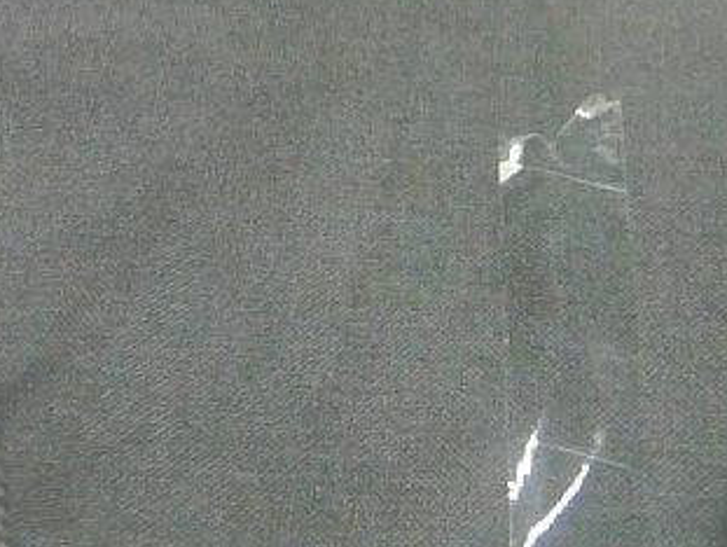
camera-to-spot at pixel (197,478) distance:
375 mm
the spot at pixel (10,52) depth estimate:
439 mm
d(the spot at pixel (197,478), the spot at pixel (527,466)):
104 mm
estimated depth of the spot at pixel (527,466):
372 mm
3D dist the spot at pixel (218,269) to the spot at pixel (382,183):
65 mm
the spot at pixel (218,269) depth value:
402 mm
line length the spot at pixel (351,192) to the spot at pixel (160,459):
111 mm
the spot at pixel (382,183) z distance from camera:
412 mm
